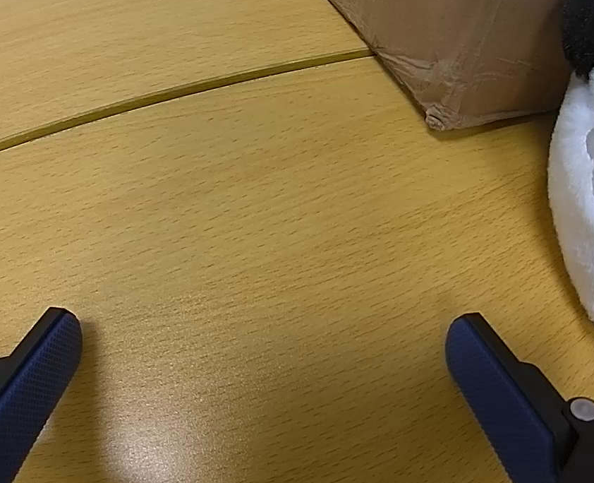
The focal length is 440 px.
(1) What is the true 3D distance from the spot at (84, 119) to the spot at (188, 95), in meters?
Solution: 0.044 m
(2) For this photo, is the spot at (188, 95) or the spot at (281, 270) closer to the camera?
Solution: The spot at (281, 270)
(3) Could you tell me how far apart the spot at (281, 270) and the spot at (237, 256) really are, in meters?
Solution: 0.014 m
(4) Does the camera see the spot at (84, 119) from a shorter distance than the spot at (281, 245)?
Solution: No
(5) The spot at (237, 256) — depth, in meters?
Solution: 0.130 m
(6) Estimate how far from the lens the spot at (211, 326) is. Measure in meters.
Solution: 0.119 m
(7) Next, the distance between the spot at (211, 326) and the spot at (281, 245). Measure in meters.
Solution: 0.033 m
